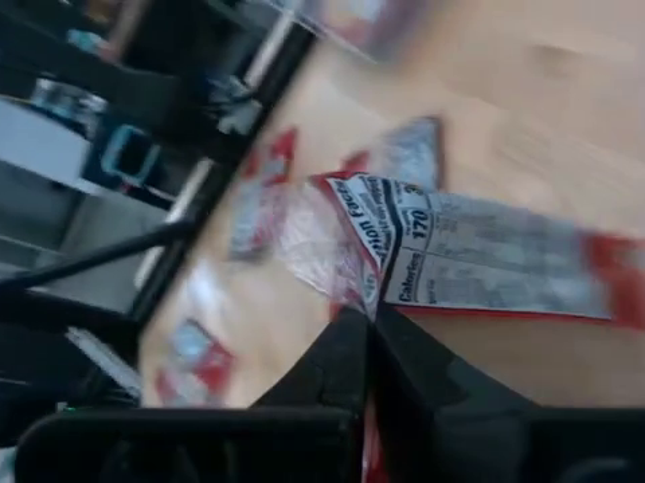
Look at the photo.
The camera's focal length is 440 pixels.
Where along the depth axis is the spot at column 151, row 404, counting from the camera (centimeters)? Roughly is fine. I'd say 59 cm.
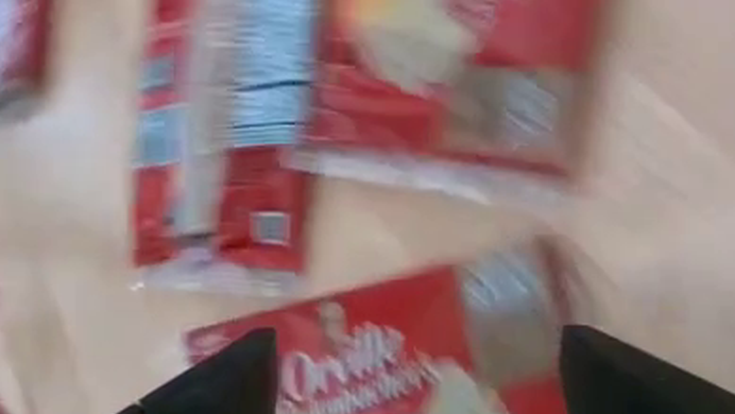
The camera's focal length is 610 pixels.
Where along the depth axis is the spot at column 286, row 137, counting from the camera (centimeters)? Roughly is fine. I'd say 25 cm.
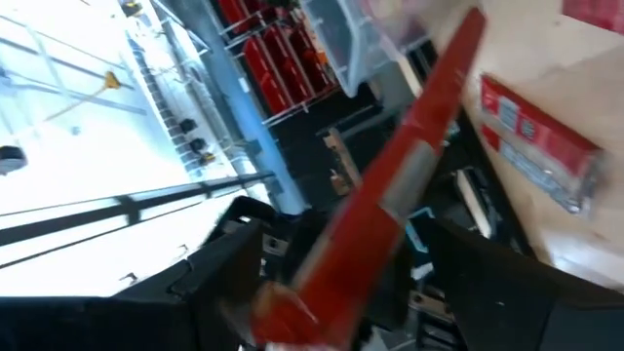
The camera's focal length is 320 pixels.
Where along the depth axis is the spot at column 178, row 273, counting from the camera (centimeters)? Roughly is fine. I'd say 7 cm.
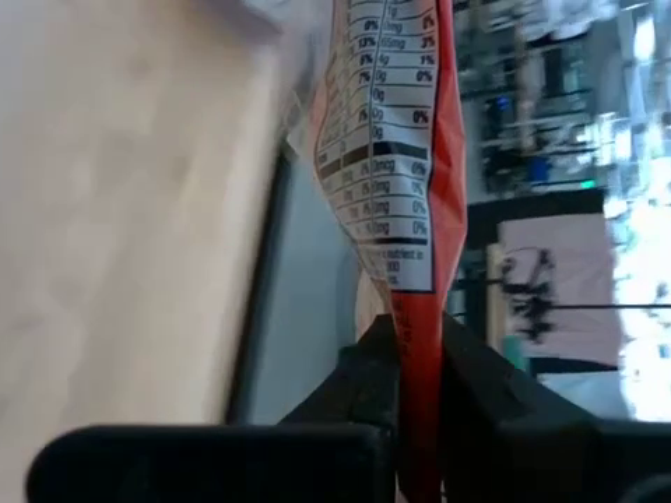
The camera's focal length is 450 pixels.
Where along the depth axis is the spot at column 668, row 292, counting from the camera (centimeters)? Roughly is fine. I'd say 369 cm.
